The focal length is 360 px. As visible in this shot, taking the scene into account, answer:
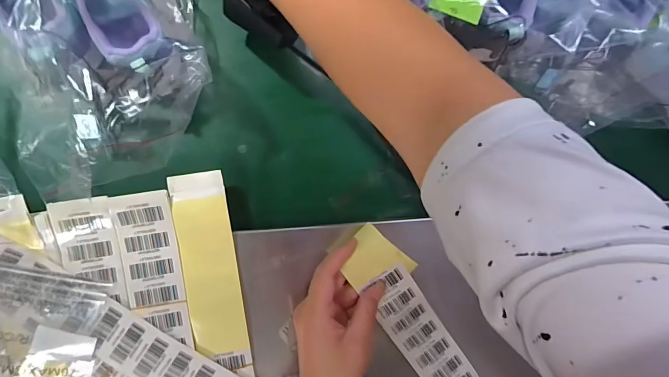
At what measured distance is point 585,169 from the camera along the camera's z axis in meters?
0.18

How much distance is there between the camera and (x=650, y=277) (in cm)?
15.3

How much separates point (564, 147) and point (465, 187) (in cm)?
4.8

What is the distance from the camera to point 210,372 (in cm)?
33.0

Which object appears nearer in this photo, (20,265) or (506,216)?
(506,216)

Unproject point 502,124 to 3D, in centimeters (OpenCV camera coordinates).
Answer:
(8.4, -3.2, 19.0)

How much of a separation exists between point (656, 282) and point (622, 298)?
1.4 cm

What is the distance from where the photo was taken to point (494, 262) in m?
0.18

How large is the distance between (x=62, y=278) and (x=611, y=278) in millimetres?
392

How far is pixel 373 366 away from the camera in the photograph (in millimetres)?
404

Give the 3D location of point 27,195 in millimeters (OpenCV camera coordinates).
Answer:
(-268, 6, 299)

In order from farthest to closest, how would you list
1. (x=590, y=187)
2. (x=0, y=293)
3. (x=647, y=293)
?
(x=0, y=293), (x=590, y=187), (x=647, y=293)

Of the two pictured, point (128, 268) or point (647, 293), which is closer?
point (647, 293)

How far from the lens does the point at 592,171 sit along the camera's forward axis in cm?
17.8

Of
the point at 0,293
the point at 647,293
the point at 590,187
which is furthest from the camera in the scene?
the point at 0,293

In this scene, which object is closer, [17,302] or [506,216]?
[506,216]

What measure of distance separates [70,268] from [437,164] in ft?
1.07

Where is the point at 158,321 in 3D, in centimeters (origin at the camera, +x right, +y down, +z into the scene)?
(-16.6, 12.5, 32.3)

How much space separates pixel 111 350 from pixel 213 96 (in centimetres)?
26.3

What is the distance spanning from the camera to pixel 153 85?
313 millimetres

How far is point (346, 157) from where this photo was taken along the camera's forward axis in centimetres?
39.4

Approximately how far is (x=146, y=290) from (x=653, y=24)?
57.8cm

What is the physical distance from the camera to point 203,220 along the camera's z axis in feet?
1.09
